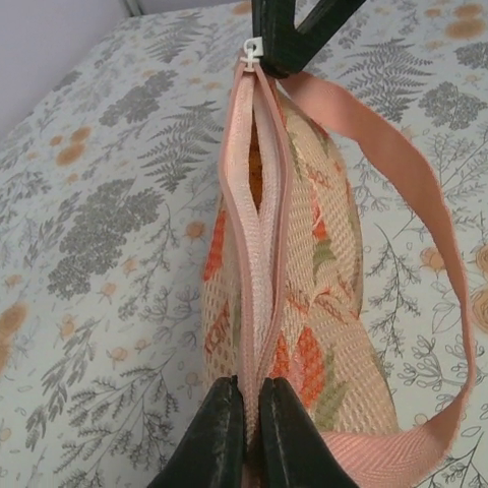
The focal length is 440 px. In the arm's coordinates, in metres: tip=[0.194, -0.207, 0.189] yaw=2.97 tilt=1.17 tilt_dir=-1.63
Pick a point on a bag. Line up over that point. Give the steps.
Bag: at (284, 195)
Going straight down, the gripper lands at: (251, 401)
Error right in the picture ≈ 0.011 m
Error up in the picture ≈ 0.062 m
Picture right, in the arm's axes = (cos(yaw), sin(yaw)) = (cos(2.97), sin(2.97)) = (-0.985, 0.171)
Picture up, in the arm's axes = (-sin(yaw), cos(yaw)) = (-0.171, -0.985)
Move = error right * picture right + error up * picture up = 0.011 * (-0.985, 0.171) + 0.062 * (-0.171, -0.985) = (-0.021, -0.059) m
New position = tip + move = (0.194, -0.207) + (-0.021, -0.059) = (0.173, -0.266) m
Length of the move = sqrt((-0.021)^2 + (-0.059)^2) = 0.063 m
Lined up to begin with (within 0.02 m)? 0.063 >= 0.02, so no
